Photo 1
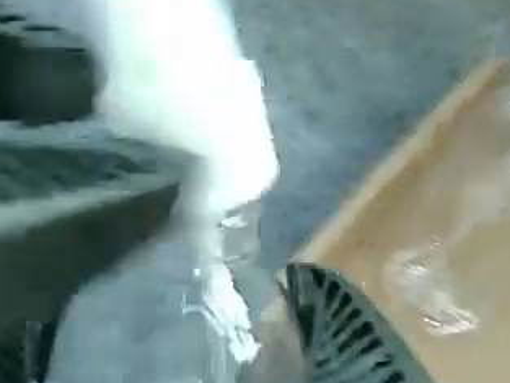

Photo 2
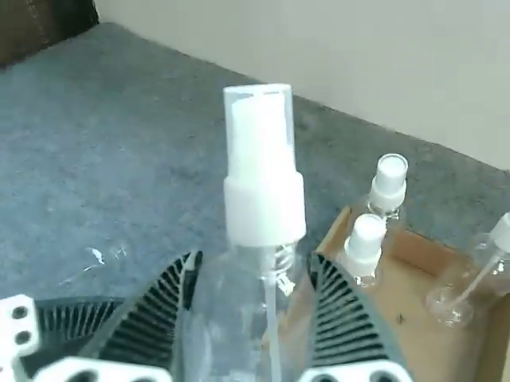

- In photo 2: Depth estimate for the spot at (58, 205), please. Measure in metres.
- 0.381 m
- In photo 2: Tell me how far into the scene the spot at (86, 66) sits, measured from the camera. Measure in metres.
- 0.554 m
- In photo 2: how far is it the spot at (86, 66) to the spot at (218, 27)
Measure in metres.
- 0.217 m
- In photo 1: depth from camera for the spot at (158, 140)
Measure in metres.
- 0.095 m
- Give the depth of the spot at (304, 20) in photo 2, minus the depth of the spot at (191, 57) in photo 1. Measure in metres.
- 0.336 m
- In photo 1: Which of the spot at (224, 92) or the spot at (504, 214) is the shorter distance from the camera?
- The spot at (224, 92)
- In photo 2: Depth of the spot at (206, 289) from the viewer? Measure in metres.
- 0.107 m
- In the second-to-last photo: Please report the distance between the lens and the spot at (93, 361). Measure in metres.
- 0.108 m
